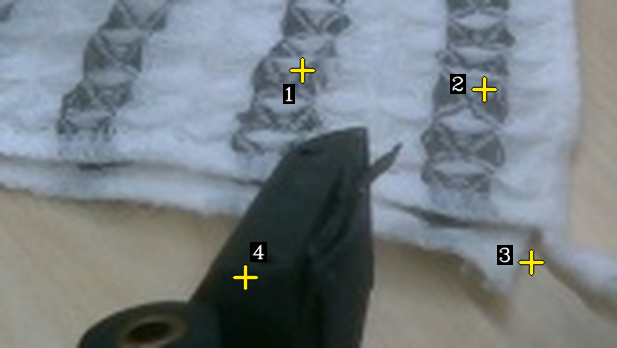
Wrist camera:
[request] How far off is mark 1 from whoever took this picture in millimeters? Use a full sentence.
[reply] The depth of mark 1 is 159 millimeters.
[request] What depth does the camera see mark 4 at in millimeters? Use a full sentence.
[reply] Mark 4 is at a depth of 72 millimeters.
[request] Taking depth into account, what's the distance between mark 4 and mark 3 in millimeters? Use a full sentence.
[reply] Between mark 4 and mark 3, the distance is 79 millimeters.
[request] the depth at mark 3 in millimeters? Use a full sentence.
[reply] The range from the camera to mark 3 is 136 millimeters.
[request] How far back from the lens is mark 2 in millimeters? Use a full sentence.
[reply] Looking through the camera, mark 2 is about 149 millimeters away.
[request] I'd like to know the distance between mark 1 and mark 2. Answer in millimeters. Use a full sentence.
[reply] distance from mark 1 to mark 2 is roughly 36 millimeters
